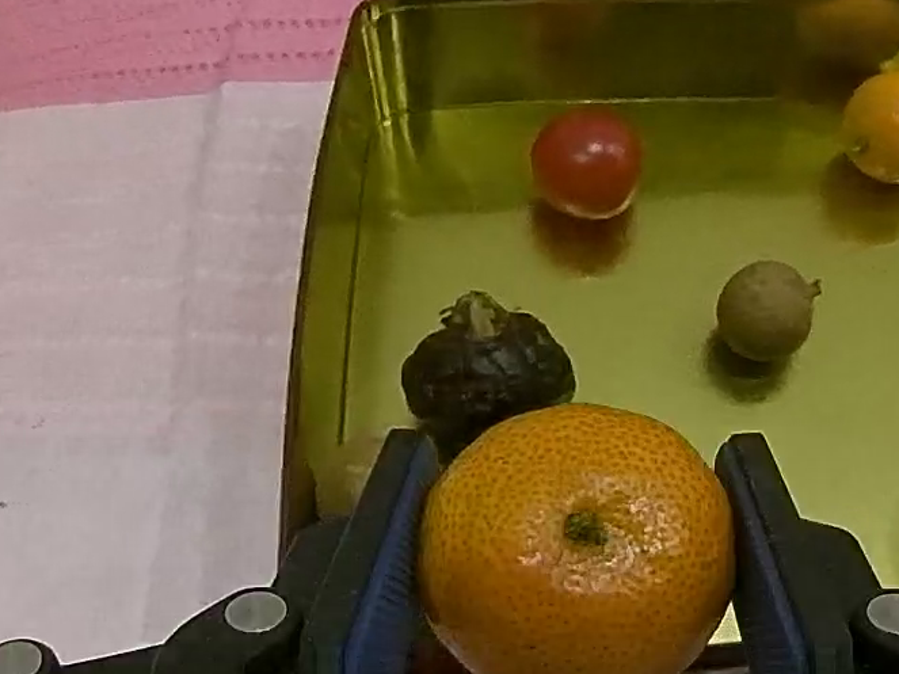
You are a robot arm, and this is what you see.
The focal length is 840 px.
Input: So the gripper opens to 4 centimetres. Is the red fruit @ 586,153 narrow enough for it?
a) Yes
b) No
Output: a
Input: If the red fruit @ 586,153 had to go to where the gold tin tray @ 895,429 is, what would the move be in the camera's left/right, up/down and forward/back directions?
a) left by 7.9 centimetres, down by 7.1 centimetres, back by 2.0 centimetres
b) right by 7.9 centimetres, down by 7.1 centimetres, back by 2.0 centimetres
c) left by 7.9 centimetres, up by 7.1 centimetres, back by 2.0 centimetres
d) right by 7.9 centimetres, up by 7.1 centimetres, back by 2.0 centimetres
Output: b
